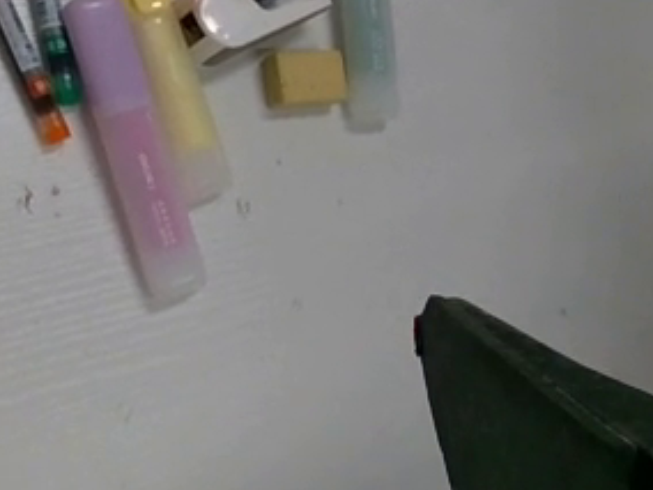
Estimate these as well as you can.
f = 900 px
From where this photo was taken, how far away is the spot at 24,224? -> 0.315 m
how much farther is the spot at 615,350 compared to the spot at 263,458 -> 0.113 m
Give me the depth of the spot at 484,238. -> 0.433 m
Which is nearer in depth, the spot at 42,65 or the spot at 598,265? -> the spot at 42,65
